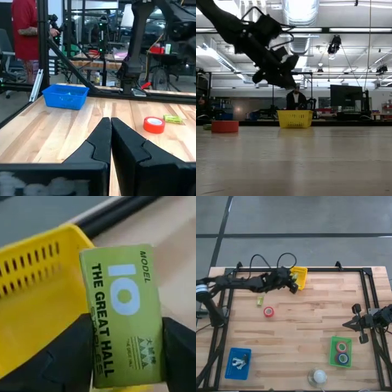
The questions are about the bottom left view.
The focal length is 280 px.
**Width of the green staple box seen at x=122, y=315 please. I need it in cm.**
2.5 cm

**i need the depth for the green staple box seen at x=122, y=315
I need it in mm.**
99 mm

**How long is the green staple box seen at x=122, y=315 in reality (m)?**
0.050 m

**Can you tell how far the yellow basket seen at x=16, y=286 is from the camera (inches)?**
11.0 in

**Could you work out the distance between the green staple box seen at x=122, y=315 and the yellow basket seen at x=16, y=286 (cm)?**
20.5 cm

